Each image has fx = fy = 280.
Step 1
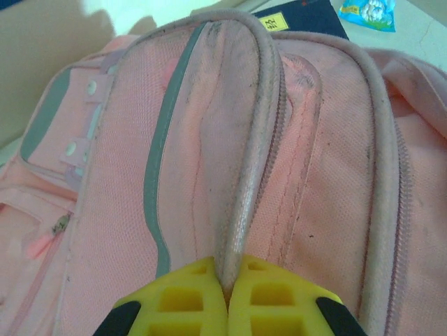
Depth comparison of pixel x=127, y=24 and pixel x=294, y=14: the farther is pixel x=294, y=14.
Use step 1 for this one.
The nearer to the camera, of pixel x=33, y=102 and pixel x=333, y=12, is pixel x=33, y=102.
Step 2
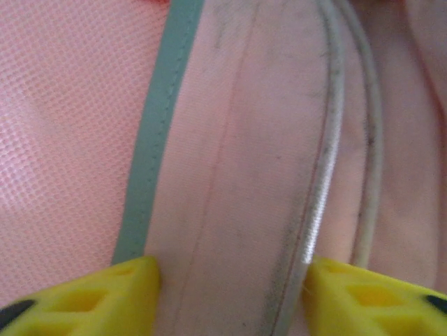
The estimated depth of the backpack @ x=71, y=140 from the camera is 99 mm.
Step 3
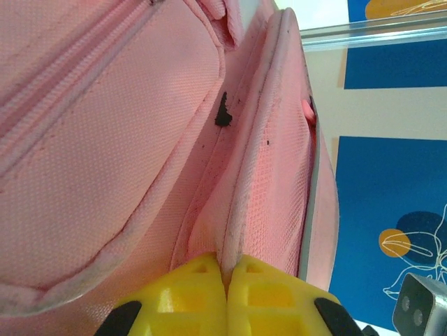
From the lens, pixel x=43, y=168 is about 68 mm away.
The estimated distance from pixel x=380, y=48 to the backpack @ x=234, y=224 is 701 mm.
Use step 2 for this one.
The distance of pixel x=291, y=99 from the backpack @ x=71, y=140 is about 78 mm.
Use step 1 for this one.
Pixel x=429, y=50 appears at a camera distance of 427 mm.
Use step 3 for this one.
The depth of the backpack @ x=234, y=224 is 85 mm.
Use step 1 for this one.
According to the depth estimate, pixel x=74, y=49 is 334 mm from the camera.
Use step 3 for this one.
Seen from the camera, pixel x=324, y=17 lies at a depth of 602 mm.
